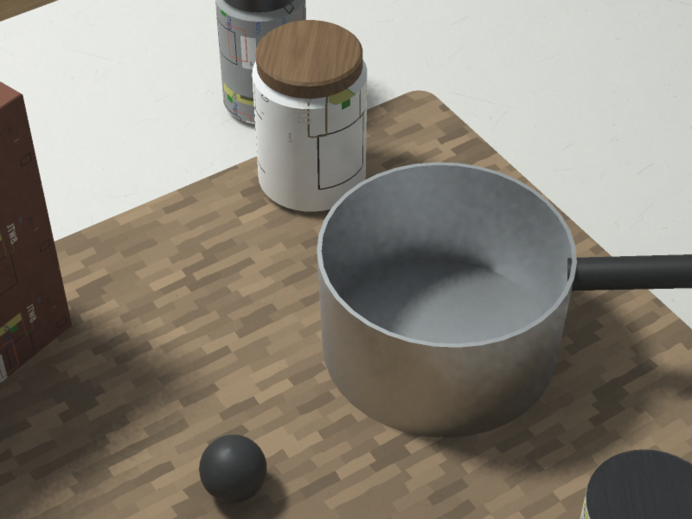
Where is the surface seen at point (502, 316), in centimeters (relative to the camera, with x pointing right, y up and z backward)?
(11.2, -4.0, -98.5)

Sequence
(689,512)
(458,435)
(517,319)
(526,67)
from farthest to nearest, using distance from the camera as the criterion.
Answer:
(526,67) → (517,319) → (458,435) → (689,512)

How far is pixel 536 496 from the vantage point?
2.897 feet

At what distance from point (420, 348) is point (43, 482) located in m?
0.260

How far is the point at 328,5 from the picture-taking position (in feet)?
4.116

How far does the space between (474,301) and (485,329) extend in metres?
0.027

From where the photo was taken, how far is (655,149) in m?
1.118

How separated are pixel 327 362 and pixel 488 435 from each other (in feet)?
0.398

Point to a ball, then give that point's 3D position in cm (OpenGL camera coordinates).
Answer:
[233, 468], at (-7.0, -12.9, -85.0)

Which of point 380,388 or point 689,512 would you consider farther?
point 380,388

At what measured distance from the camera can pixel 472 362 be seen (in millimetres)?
858

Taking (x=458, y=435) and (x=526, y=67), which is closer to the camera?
(x=458, y=435)

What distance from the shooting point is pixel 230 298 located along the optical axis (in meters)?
1.002

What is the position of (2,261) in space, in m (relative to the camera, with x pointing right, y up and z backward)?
(-0.221, -0.001, -0.888)

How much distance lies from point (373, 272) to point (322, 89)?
14.0 cm

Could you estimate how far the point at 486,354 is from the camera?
855mm

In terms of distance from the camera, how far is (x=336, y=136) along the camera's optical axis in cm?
100.9

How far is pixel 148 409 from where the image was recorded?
36.66 inches
